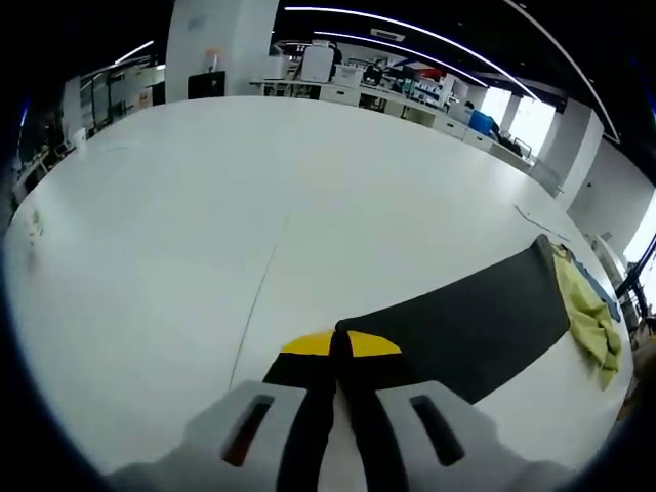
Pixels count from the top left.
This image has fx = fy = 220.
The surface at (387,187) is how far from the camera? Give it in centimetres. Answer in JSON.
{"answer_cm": 27.5}
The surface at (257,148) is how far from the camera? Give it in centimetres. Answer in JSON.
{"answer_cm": 30.3}
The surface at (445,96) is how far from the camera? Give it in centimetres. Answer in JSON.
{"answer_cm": 383.2}
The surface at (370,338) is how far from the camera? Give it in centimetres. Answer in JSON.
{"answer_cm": 10.3}
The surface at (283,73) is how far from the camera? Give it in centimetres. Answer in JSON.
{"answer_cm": 162.8}
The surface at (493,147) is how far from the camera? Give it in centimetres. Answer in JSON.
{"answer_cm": 205.1}
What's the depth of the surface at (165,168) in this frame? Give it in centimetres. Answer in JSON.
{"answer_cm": 23.0}
